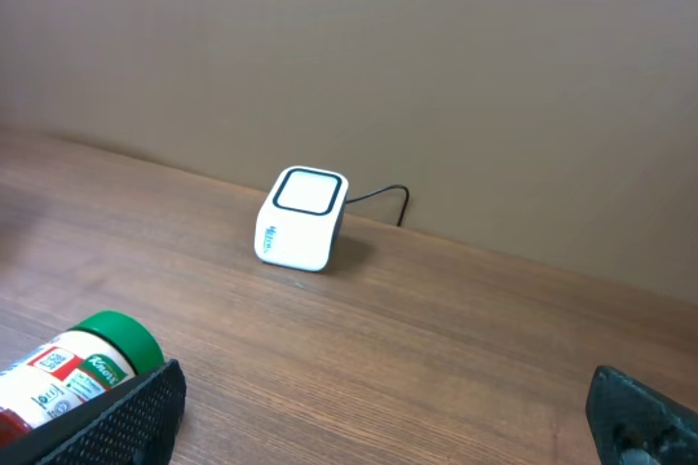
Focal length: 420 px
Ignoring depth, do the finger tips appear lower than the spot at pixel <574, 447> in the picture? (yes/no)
No.

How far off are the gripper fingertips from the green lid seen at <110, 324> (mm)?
256 mm.

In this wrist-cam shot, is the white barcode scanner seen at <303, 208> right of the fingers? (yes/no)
no

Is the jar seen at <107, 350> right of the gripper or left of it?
Left!

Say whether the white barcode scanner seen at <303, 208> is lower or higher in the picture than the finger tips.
Higher.

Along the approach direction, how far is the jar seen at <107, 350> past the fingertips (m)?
0.131 m forward.

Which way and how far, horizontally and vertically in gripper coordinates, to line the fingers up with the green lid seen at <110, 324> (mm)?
183 mm left, then 99 mm down.

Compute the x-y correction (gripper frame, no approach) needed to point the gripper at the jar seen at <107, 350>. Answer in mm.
174 mm left, then 103 mm down.

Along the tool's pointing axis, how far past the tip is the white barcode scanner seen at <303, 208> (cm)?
About 39.0 cm.

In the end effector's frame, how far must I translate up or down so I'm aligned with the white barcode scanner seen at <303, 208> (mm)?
110 mm down.

